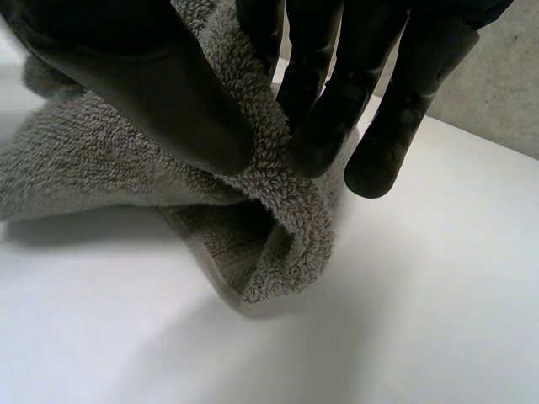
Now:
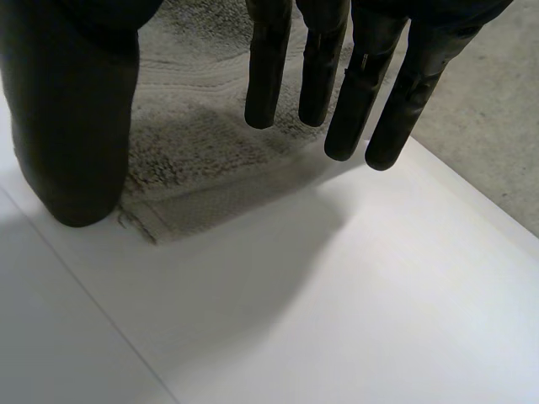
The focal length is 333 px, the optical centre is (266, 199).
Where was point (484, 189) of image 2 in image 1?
out of view
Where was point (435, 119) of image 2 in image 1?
out of view
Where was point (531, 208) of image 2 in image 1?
out of view
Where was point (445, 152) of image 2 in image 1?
out of view
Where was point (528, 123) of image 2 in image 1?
out of view
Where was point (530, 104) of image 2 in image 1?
out of view
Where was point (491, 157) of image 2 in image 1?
out of view
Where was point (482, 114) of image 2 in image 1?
out of view
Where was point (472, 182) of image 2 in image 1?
out of view
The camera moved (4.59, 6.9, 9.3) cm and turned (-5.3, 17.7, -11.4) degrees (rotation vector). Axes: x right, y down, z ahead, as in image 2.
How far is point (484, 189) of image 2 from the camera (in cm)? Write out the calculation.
Same point in image 1: out of view, so can't triangulate
Depth ~ 50.3 cm
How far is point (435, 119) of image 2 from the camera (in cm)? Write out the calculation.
Same point in image 1: out of view, so can't triangulate
Depth ~ 51.2 cm
